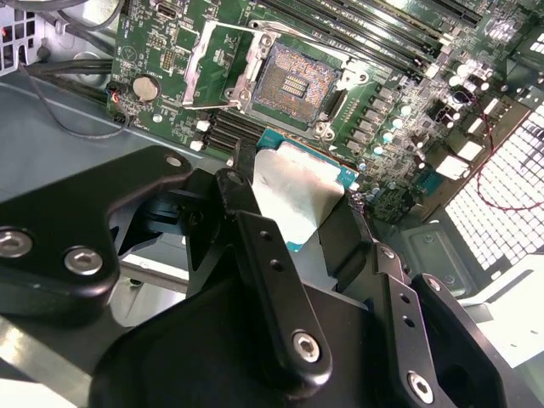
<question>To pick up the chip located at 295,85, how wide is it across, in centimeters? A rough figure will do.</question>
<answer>6cm</answer>
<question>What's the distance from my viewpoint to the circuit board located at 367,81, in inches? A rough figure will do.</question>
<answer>11in</answer>
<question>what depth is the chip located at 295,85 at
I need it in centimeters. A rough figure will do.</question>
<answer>27cm</answer>
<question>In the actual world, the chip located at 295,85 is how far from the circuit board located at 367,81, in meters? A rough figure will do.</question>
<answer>0.06m</answer>
